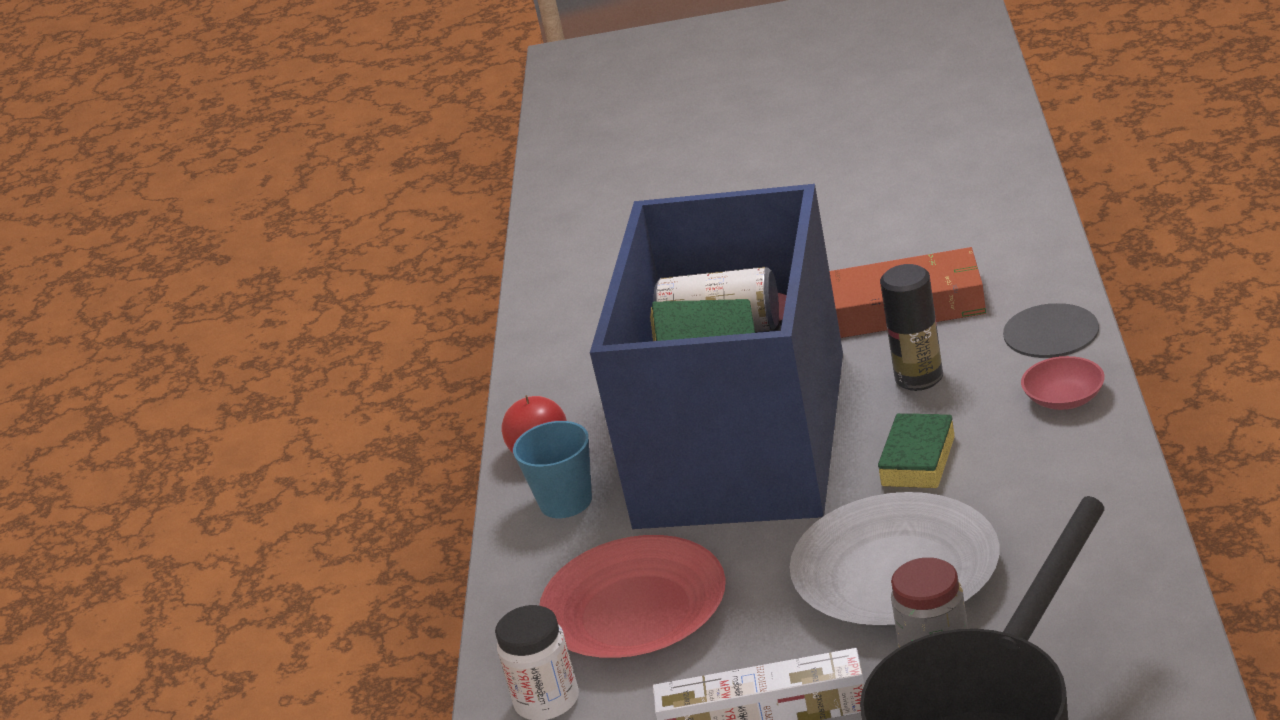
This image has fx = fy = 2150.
Relative to the jar at 536,663, how far back does the coaster at 1051,330 sit, in feet?
Answer:
1.4
Relative to the box at 768,691, how far back does point 460,538 sit, in feet?
Answer:
5.1
Relative to point 720,502, how far back does point 1067,218 sit, in feet?
Answer:
1.3
Relative to the sponge at 916,450, how far back does point 584,42 sit, in feet?
Answer:
3.6
Of point 749,349 and point 583,7, which one is farther from the camera?
Answer:
point 583,7
depth from camera for point 659,260
Measure in feet.
Answer:
7.8
